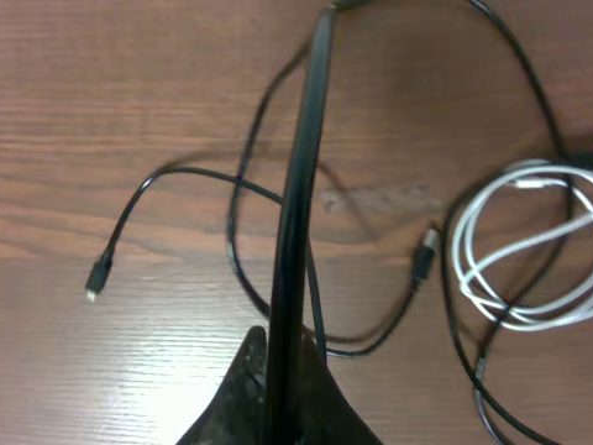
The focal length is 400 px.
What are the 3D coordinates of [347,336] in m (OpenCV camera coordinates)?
(0.035, 0.081, 0.286)

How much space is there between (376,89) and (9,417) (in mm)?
360

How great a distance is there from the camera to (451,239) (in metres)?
0.286

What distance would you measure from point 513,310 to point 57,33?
379 millimetres

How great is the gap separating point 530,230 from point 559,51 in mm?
124

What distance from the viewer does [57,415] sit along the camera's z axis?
28.4 centimetres

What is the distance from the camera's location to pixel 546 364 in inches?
11.37

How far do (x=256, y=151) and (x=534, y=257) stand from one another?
0.677ft

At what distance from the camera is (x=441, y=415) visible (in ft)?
0.947

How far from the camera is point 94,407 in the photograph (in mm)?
284

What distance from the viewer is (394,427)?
0.288 meters

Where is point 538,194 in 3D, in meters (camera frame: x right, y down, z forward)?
(0.166, -0.019, 0.287)

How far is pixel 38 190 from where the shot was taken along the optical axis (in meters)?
0.280

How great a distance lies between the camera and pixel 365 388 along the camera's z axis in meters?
0.287
